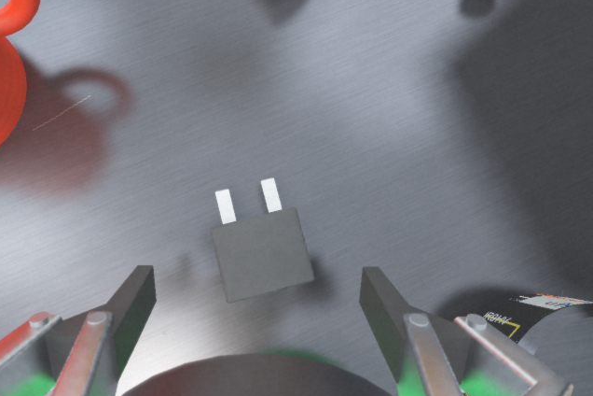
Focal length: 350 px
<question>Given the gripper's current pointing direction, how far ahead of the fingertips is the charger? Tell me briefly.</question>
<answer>3.1cm.</answer>
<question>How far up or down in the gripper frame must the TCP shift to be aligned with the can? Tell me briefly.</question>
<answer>Around 2.8cm down, I think.</answer>
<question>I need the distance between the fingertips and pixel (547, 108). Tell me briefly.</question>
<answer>About 18.3cm straight-line.</answer>
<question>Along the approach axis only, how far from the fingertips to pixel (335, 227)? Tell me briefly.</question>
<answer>About 5.0cm, forward only.</answer>
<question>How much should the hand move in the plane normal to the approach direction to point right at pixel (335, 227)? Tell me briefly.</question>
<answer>It needs 3.8cm to the right and 0.1cm up.</answer>
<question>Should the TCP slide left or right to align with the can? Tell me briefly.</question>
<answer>right</answer>
